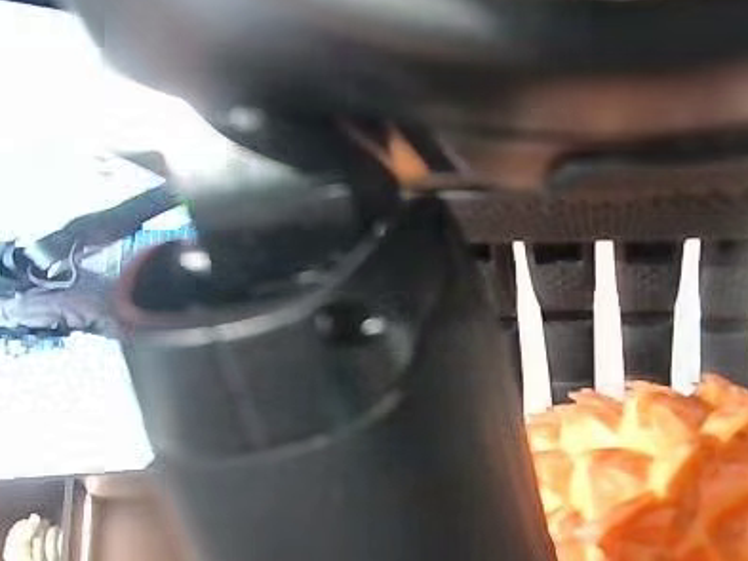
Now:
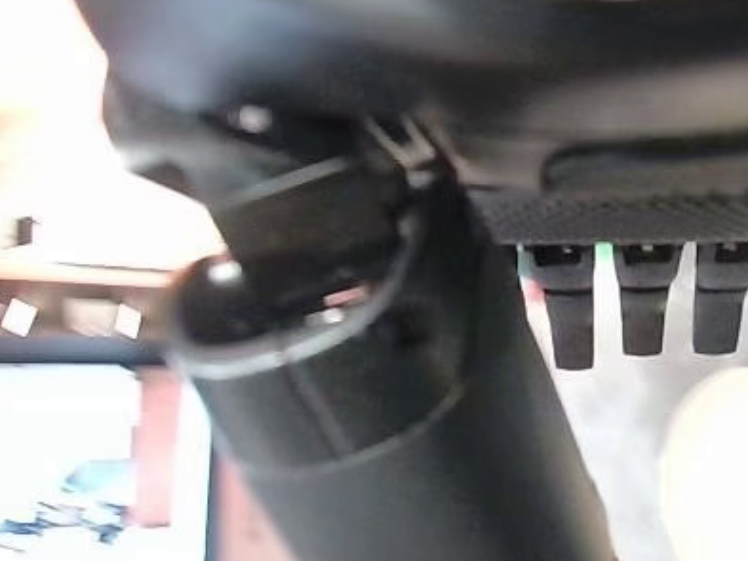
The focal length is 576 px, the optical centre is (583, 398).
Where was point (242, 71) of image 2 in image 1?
on the gripper
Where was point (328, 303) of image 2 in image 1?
moved
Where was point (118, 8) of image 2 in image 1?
on the gripper
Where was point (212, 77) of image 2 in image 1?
on the gripper
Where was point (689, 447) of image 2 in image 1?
out of view
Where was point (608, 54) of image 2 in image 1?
on the gripper
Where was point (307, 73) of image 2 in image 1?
on the gripper
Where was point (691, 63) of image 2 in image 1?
on the gripper
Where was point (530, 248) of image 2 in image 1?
on the gripper
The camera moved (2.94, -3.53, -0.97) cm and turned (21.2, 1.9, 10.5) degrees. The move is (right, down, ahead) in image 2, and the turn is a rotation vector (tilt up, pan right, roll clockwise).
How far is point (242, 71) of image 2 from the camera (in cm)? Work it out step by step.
Match in image 1: it moves with the camera, so can't triangulate
Depth by eye ≈ 4.4 cm
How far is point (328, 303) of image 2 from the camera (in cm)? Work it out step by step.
Match in image 1: it moved, so can't triangulate
Depth by eye ≈ 5.3 cm
